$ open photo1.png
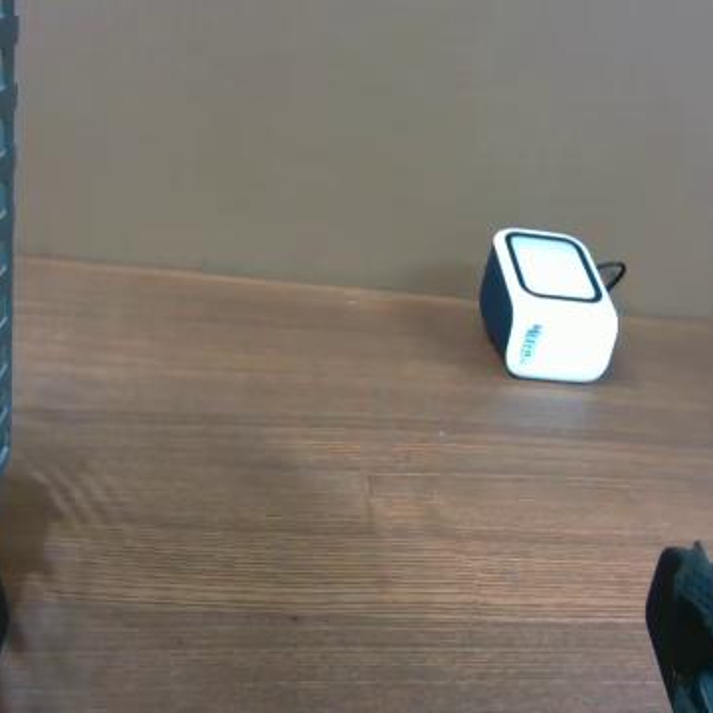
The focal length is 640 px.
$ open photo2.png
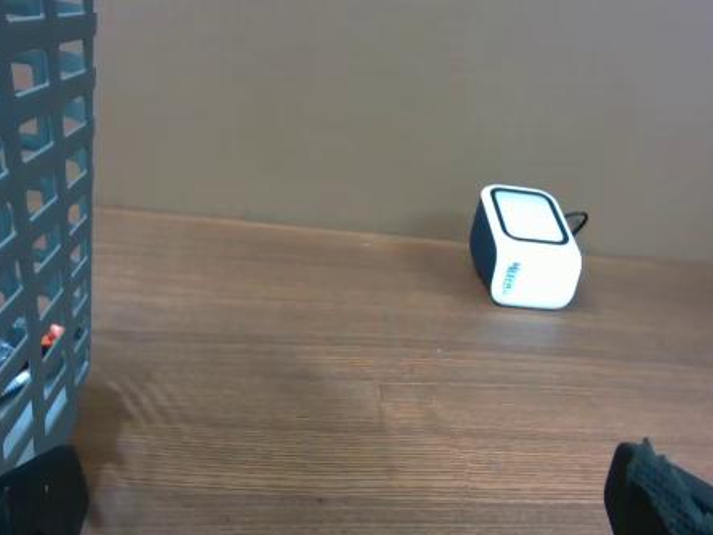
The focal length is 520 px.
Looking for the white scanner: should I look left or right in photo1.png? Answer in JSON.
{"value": "right"}

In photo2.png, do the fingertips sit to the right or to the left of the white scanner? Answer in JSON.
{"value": "left"}

